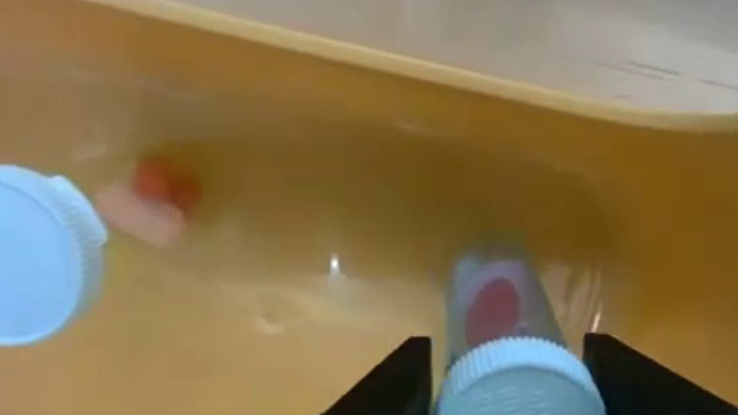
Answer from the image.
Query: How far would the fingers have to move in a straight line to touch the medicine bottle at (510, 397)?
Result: Approximately 2.0 cm
